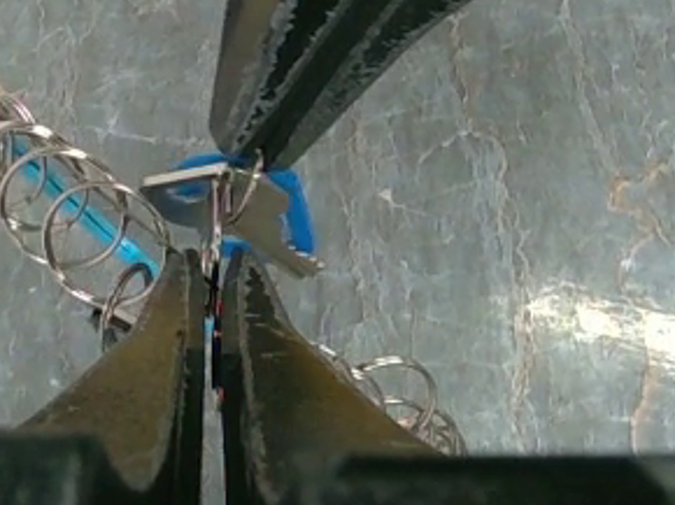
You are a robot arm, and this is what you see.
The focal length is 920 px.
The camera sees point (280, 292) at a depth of 35.9 centimetres.
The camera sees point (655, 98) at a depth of 37.2 centimetres.
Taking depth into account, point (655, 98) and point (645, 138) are 1.8 centimetres apart.
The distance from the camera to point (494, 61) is 37.9 centimetres.
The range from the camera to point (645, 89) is 37.3 centimetres.
